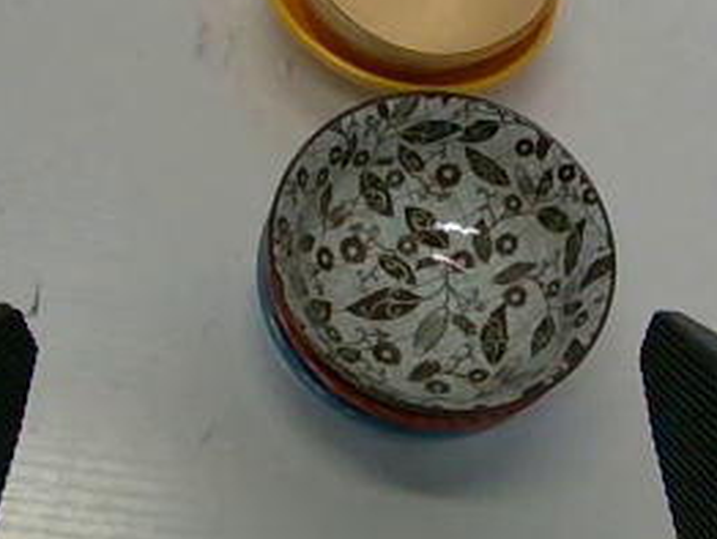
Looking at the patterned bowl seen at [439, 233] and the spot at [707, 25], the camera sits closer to the patterned bowl seen at [439, 233].
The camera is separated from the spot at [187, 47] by 45 cm.
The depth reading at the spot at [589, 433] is 42 cm.
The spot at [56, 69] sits 43 cm from the camera.
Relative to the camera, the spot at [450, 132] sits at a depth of 38 cm.
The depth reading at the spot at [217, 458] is 39 cm.
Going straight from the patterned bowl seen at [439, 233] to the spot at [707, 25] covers 20 cm.
